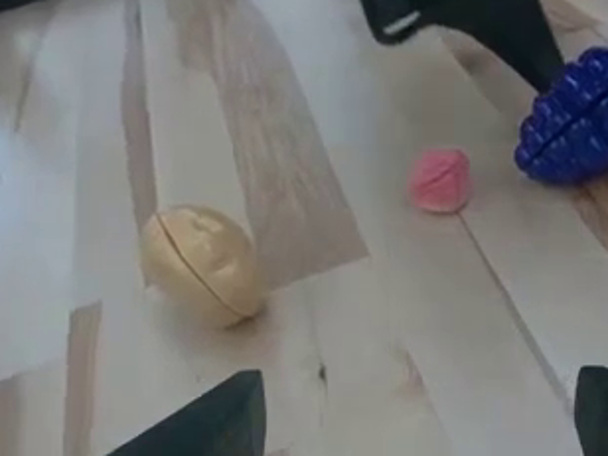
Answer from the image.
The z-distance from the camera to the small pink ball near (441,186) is 27.5 cm.
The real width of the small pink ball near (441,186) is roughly 2.6 cm.
